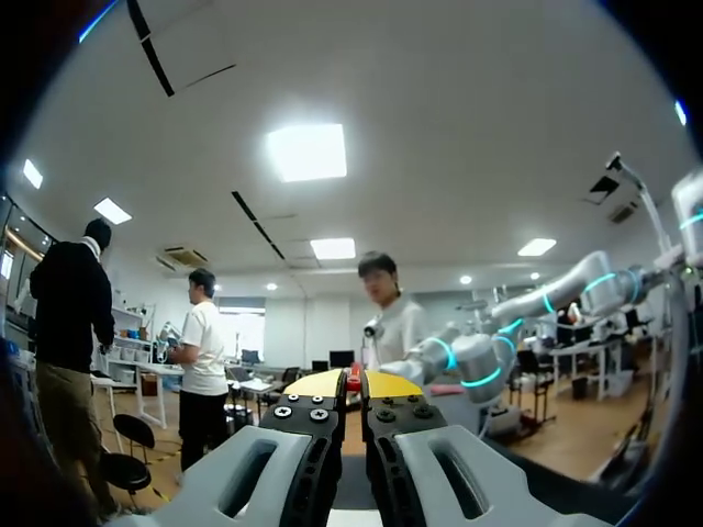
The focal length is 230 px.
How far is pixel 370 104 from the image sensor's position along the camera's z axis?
1318 millimetres

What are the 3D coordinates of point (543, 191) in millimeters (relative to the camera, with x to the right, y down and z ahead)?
(2277, -974, 2044)

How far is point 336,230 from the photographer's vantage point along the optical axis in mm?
2927

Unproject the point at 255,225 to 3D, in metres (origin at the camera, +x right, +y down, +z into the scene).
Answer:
(-1.268, -0.569, 2.680)

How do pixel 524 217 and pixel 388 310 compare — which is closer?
pixel 388 310

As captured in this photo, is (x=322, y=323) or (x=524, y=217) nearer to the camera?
(x=524, y=217)

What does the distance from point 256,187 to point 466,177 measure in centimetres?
208.6

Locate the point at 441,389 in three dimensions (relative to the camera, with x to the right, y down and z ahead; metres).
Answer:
(0.681, 0.958, 1.626)

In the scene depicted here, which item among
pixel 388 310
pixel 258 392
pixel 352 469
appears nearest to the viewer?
pixel 352 469

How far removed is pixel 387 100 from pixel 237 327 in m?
5.854

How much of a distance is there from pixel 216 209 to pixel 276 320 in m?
3.641

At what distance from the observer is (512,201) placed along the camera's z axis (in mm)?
2314

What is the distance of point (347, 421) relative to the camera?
126.04 inches

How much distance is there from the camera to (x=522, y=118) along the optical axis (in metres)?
1.215

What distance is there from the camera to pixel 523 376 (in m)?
2.996

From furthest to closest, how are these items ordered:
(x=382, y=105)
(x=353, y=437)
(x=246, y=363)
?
(x=246, y=363)
(x=353, y=437)
(x=382, y=105)

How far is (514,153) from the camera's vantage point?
1605 millimetres

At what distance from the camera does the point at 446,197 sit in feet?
7.687

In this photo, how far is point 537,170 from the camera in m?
1.748

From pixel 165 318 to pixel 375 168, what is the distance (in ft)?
16.521

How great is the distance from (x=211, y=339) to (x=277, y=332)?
4234mm

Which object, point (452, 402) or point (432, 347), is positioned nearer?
point (432, 347)

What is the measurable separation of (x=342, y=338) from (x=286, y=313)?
4.868 ft
